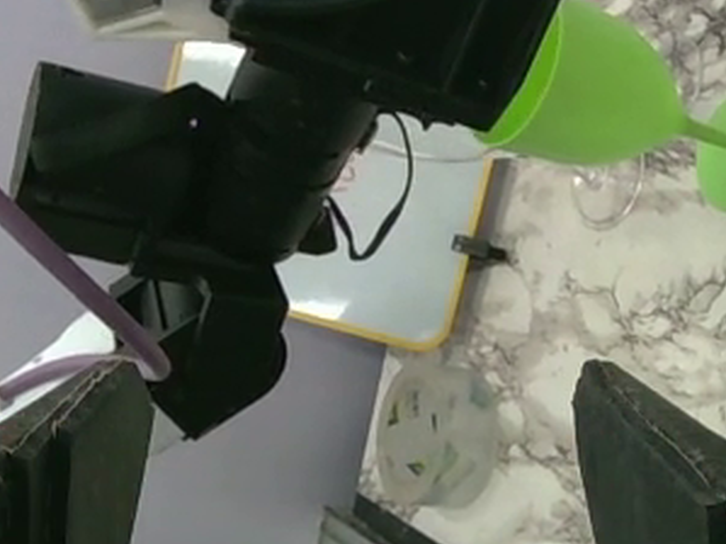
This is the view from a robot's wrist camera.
### The spot at pixel (639, 112) vs the spot at pixel (268, 426): is the first one farther from the camera?
Options: No | Yes
No

### The spot at pixel (571, 137) vs the spot at pixel (406, 465): is the first one farther from the camera?
Options: No | Yes
No

### The spot at pixel (112, 193) vs the spot at pixel (586, 154): is the first one farther from the camera?
Options: Yes | No
No

### Work out how far the spot at pixel (100, 222) is from the camera's viewpoint.
Options: 37.7 centimeters | 23.5 centimeters
37.7 centimeters

### What is the distance between the spot at pixel (268, 426) and the spot at pixel (100, 222), measured point to point?
Options: 54.6 centimeters | 26.2 centimeters
54.6 centimeters

### Please determine how far apart the spot at pixel (406, 465) and the spot at pixel (586, 154) are.
Options: 19.1 centimeters | 64.2 centimeters | 35.0 centimeters | 10.4 centimeters
35.0 centimeters

